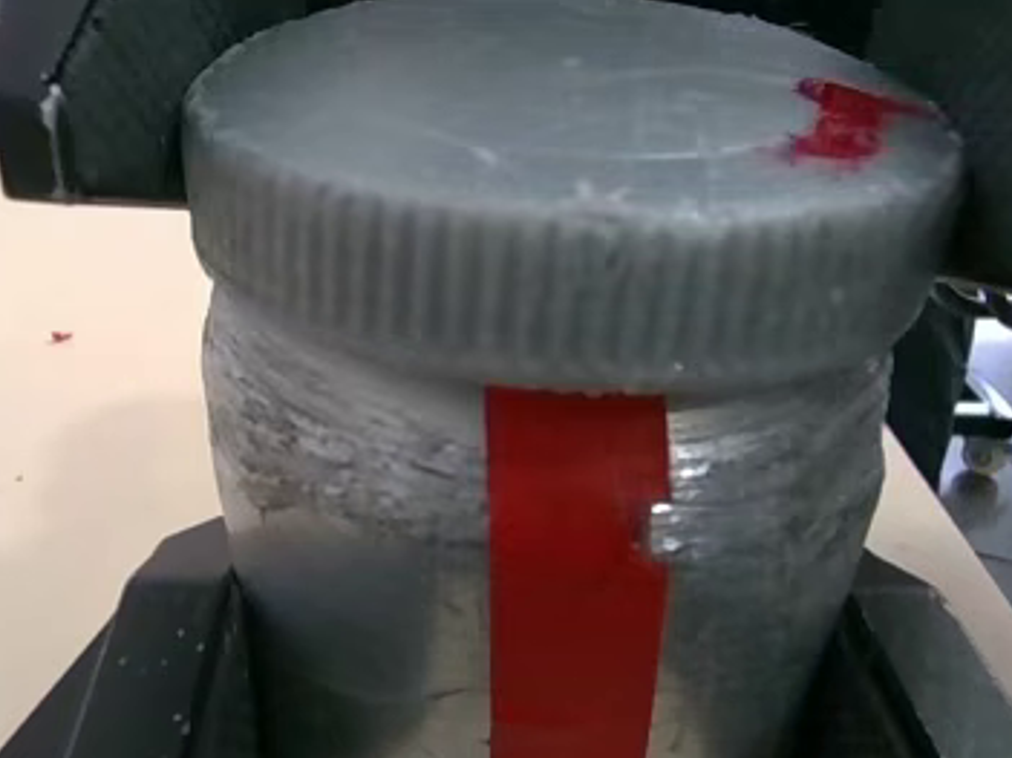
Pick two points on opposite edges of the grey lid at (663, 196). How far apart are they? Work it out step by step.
Actual size ~ 4.2 cm
Opposite edges: (188, 166), (951, 215)
Size in pixels = sqrt((951 - 188)**2 + (215 - 166)**2) = 765 px
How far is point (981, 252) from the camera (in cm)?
6.2
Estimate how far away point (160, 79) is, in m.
0.065
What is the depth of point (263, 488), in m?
0.068
